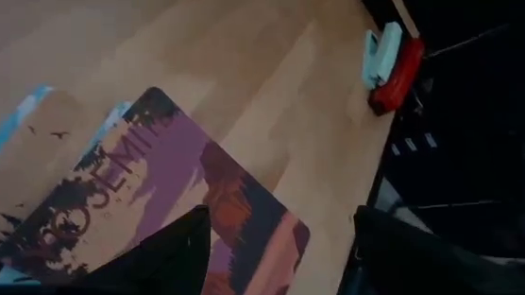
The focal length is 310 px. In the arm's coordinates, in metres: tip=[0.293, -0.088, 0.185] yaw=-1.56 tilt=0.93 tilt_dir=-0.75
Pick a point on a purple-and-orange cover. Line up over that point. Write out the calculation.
Purple-and-orange cover: pixel (139, 210)
Where the gripper would land: (125, 234)
Gap right in the image ≈ 0.007 m
Gap up in the image ≈ 0.018 m
Image right, in the arm's axes = (cos(yaw), sin(yaw)) = (cos(-1.56), sin(-1.56)) = (0.011, -1.000)
Image up, in the arm's axes = (-sin(yaw), cos(yaw)) = (1.000, 0.011)
Move = gap right * image right + gap up * image up = 0.007 * (0.011, -1.000) + 0.018 * (1.000, 0.011) = (0.018, -0.007) m
Target = tip + move = (0.293, -0.088) + (0.018, -0.007) = (0.311, -0.095) m
Distance to move = sqrt(0.018^2 + (-0.007)^2) = 0.019 m
Lined up already (within 0.02 m)? 0.019 < 0.02, so yes
